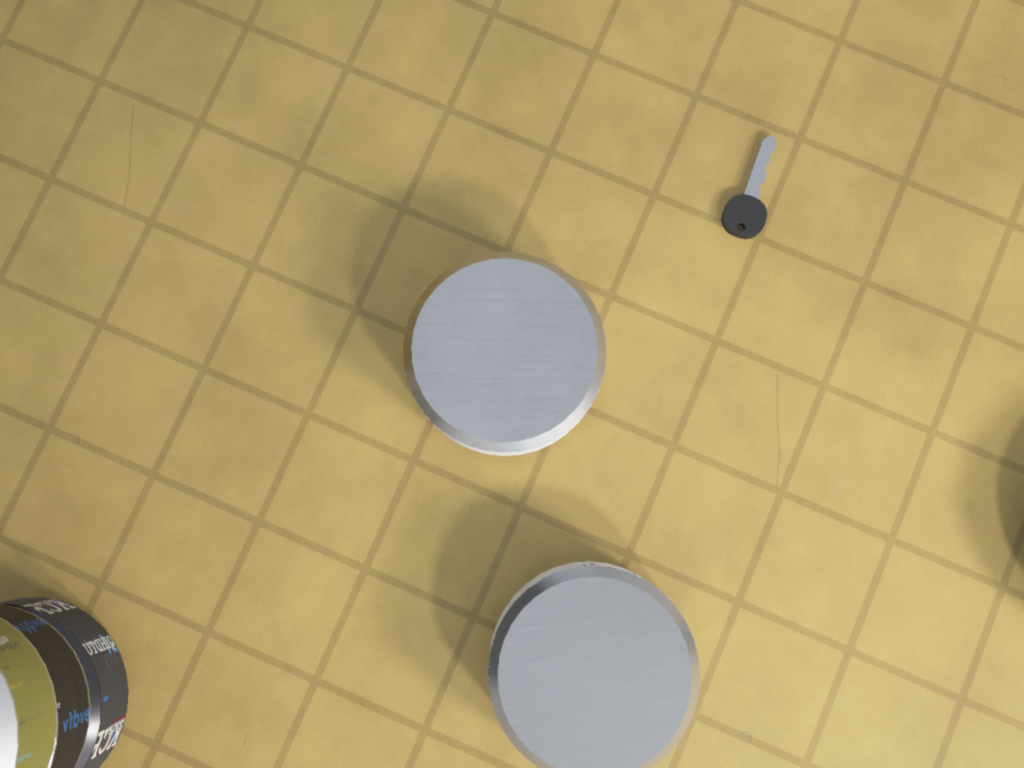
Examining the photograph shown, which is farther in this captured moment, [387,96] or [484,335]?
[387,96]

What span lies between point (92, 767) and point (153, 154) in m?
0.268

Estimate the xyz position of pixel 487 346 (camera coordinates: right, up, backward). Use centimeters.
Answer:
(-1.0, 1.5, -38.8)

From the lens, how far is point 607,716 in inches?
14.55

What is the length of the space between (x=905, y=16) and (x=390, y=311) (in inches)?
10.97

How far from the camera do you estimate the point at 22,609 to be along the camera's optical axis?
14.90 inches

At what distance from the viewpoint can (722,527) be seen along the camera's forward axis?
1.355 feet

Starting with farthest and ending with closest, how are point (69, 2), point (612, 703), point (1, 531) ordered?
1. point (69, 2)
2. point (1, 531)
3. point (612, 703)

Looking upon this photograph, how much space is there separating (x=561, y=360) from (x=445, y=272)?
0.062m

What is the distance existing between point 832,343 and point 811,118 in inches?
4.17

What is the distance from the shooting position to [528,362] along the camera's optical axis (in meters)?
0.387

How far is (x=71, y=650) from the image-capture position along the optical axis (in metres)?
0.368

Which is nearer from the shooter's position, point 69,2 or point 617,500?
point 617,500

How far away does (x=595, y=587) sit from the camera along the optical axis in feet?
1.233

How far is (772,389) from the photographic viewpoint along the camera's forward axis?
42.0 cm

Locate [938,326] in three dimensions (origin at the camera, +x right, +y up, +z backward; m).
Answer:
(0.193, 0.026, -0.424)

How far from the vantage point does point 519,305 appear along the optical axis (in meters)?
0.390
